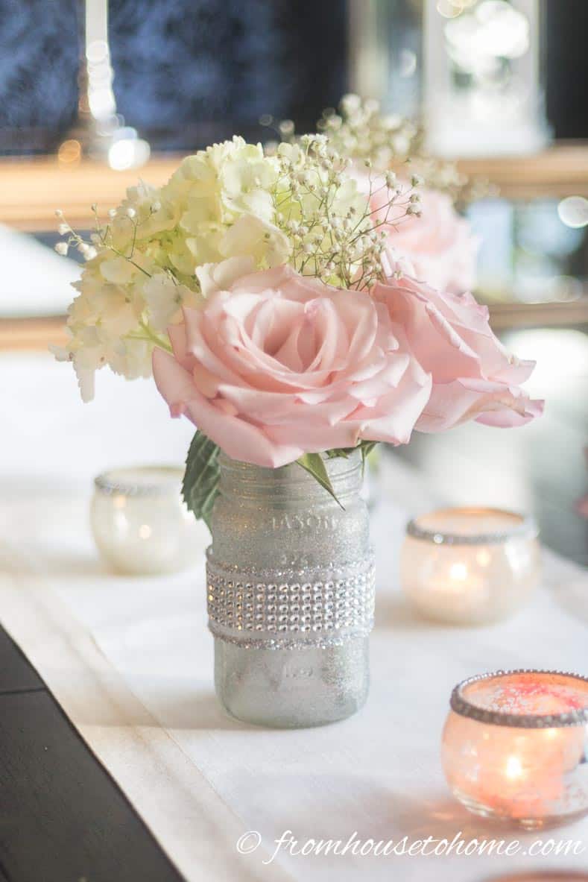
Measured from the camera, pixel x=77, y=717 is 96.6 centimeters away.
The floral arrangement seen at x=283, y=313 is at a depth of 87.5 centimeters.
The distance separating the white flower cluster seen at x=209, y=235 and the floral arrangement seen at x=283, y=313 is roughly 6.2 centimeters.
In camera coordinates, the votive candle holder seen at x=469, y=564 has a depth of 108.0 centimeters.
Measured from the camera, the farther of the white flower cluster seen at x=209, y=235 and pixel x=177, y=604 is pixel x=177, y=604.
